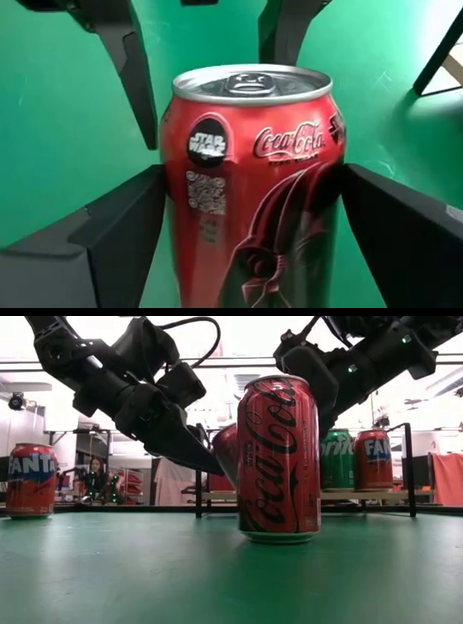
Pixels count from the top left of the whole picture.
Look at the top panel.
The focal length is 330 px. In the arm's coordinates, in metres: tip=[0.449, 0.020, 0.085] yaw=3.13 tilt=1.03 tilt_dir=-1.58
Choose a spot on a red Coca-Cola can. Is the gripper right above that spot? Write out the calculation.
Red Coca-Cola can: pixel (252, 179)
Where the gripper would land: (262, 181)
Offset right in the picture ~ -0.005 m
Offset up in the picture ~ -0.012 m
Picture right, in the arm's axes = (cos(yaw), sin(yaw)) = (cos(3.13), sin(3.13)) = (-1.000, 0.012)
Picture up, in the arm's axes = (-sin(yaw), cos(yaw)) = (-0.012, -1.000)
Move = offset right * picture right + offset up * picture up = -0.005 * (-1.000, 0.012) + (-0.012) * (-0.012, -1.000) = (0.005, 0.012) m
Target = tip + move = (0.449, 0.020) + (0.005, 0.012) = (0.454, 0.032) m
Distance to move = sqrt(0.005**2 + 0.012**2) = 0.013 m
Lined up (within 0.02 m)? 0.013 < 0.02, so yes
